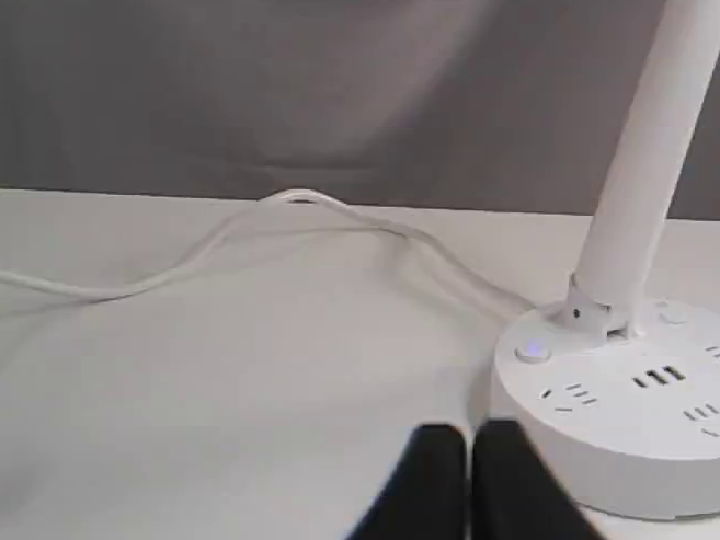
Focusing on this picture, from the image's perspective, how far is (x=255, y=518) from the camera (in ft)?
1.402

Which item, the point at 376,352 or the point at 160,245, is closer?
the point at 376,352

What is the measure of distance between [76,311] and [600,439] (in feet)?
1.055

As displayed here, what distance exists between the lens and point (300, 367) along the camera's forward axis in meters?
0.534

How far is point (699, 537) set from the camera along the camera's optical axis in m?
0.408

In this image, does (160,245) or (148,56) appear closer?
(160,245)

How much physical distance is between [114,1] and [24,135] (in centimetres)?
26.6

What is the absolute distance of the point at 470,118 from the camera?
4.862 feet

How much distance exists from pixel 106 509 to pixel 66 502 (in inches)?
0.75

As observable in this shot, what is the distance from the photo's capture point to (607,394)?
0.449 meters

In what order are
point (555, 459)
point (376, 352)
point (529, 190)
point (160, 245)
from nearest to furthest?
1. point (555, 459)
2. point (376, 352)
3. point (160, 245)
4. point (529, 190)

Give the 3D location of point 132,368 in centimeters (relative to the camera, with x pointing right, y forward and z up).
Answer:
(-11.9, 53.5, -5.2)

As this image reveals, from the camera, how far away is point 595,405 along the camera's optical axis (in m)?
0.441

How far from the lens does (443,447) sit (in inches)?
4.30

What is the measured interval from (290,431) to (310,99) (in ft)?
3.594

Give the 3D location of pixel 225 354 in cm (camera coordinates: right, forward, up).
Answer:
(-7.3, 54.7, -4.6)

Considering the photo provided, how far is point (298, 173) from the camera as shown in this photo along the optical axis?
1577mm

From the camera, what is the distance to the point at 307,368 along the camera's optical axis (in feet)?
1.744

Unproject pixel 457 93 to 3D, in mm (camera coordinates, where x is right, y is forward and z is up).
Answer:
(146, 1473, 266)

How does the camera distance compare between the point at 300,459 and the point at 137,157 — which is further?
the point at 137,157

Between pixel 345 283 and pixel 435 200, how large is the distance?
94.2 centimetres

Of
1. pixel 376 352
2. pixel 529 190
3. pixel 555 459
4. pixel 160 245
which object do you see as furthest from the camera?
pixel 529 190

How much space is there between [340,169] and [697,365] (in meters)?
1.125
